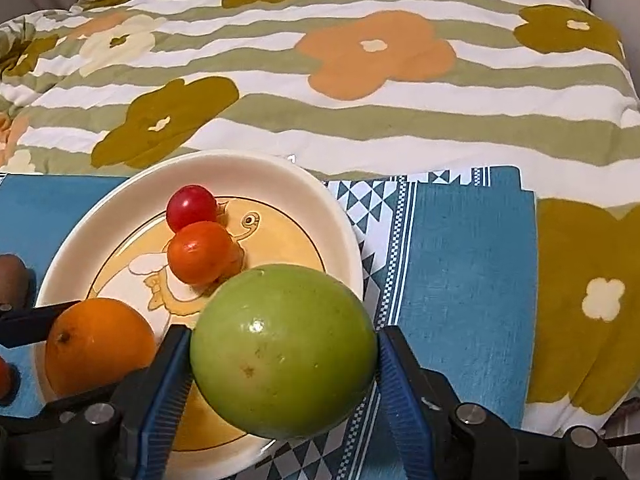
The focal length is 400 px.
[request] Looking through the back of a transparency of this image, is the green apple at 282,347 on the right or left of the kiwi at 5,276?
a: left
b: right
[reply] a
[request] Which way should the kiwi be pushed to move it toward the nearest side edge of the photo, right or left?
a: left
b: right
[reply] a
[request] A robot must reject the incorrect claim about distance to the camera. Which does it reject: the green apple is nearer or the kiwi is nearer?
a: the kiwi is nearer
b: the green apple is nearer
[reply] a
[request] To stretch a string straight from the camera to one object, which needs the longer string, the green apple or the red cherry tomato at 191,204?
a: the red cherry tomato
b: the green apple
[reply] a
